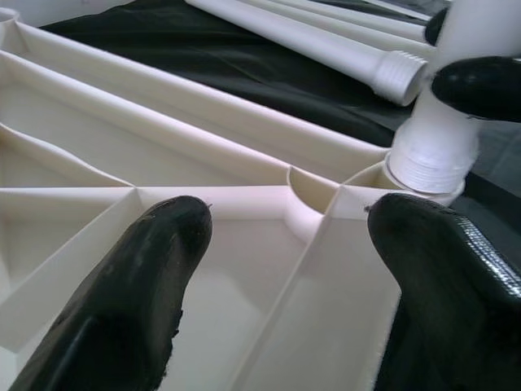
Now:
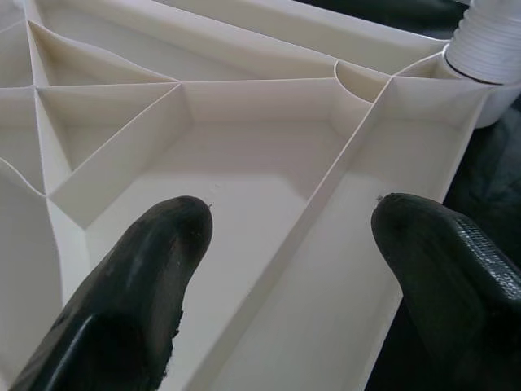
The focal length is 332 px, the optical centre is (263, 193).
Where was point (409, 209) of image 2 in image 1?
on the gripper
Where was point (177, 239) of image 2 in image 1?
on the gripper
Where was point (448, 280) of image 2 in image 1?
on the gripper
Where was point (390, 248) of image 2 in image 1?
on the gripper
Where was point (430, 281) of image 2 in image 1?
on the gripper
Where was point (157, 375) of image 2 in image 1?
on the gripper
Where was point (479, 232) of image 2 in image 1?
on the gripper
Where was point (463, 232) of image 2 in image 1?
on the gripper
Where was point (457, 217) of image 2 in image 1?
on the gripper
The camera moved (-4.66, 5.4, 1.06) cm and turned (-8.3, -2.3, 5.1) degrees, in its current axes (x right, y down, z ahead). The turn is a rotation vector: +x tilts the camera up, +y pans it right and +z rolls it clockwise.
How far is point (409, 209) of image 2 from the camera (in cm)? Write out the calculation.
Match in image 1: it moves with the camera, so can't triangulate
Estimated depth ~ 8.1 cm
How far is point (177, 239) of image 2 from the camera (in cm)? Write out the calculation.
Match in image 1: it moves with the camera, so can't triangulate
Estimated depth ~ 7.6 cm
